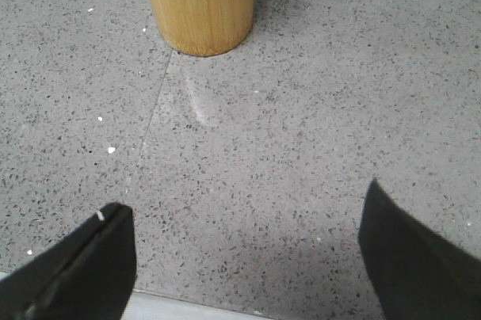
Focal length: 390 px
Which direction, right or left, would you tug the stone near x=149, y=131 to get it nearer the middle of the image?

right

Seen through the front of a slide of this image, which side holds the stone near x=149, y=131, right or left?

left

